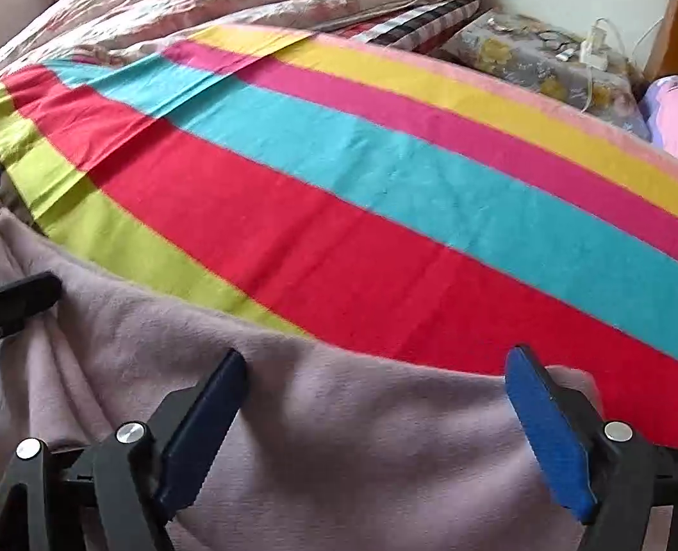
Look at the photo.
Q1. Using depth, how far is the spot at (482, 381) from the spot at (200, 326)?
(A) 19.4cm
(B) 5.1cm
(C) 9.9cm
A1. C

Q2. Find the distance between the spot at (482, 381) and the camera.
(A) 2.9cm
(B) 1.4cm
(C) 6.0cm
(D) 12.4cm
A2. D

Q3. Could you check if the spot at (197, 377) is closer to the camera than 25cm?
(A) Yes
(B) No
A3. A

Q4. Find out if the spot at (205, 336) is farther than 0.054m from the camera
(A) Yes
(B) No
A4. A

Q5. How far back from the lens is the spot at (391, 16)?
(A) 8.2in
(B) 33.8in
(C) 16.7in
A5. B

